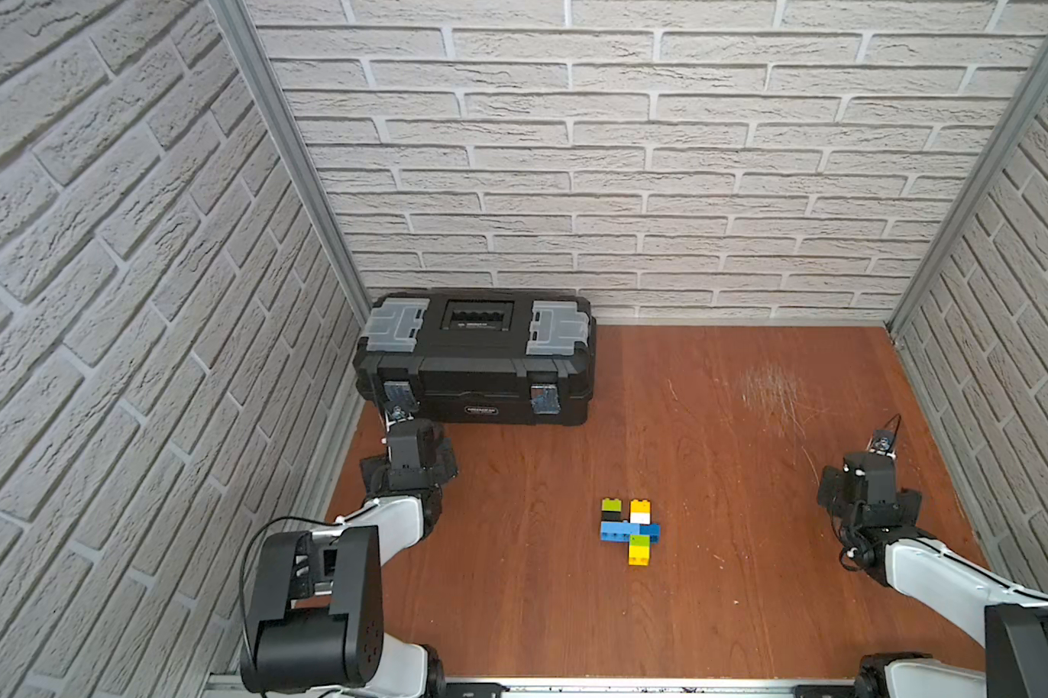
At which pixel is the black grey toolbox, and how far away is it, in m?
(423, 357), 0.921 m
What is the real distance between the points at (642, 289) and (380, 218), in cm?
54.6
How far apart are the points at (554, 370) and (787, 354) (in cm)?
54.4
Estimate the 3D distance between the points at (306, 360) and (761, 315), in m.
0.944
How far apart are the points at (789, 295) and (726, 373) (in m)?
0.241
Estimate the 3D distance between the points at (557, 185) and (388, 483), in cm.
60.6
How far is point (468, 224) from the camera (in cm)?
108.9
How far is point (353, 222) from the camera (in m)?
1.082
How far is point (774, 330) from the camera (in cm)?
122.5
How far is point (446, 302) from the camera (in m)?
1.009
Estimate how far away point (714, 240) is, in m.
1.117
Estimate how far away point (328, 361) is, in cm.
110.7
